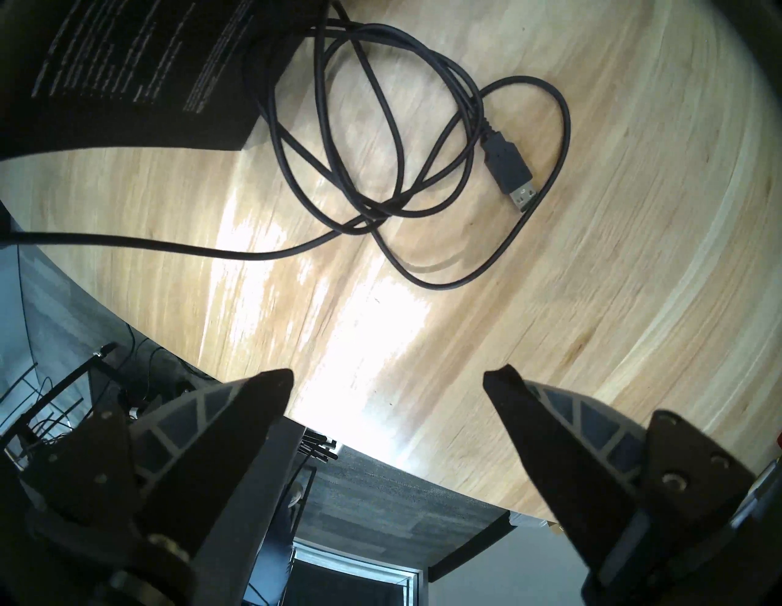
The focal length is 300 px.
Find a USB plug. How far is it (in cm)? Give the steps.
Position in the image: (503, 161)
Opposite edges: (488, 132), (529, 205)
Apparent span = √((529 - 488)² + (205 - 132)²) = 84 px
Physical span ≈ 4.1 cm
Distance = focal length × physical span / apparent span = 300 × 4.1 / 84 = 14.6 cm
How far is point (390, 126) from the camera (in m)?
0.136
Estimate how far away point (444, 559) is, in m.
1.611
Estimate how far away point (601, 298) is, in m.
0.164
